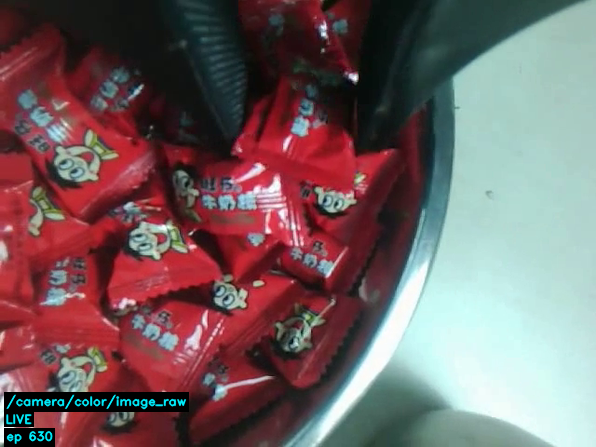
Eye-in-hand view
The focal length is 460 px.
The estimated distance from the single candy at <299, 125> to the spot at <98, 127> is 1.9 inches.
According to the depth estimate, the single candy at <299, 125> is 4.4 inches from the camera.
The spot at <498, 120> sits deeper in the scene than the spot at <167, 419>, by 1.9 inches.
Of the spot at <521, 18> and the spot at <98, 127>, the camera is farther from the spot at <98, 127>.
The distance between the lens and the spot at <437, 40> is 2.7 inches.
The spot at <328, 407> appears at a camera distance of 4.8 inches.
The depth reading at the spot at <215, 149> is 4.8 inches.
